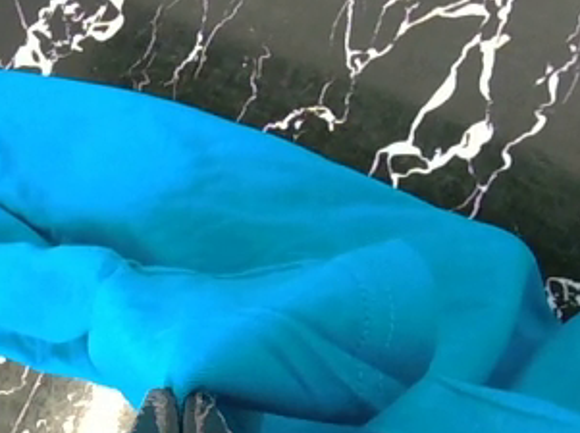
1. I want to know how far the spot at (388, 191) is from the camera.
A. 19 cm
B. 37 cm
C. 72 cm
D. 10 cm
B
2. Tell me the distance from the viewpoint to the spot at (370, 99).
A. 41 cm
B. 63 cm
A
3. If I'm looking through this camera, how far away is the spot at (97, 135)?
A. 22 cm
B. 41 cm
B
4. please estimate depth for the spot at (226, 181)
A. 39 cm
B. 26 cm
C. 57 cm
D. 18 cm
A
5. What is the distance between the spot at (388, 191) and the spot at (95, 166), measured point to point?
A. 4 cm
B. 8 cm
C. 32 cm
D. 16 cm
D
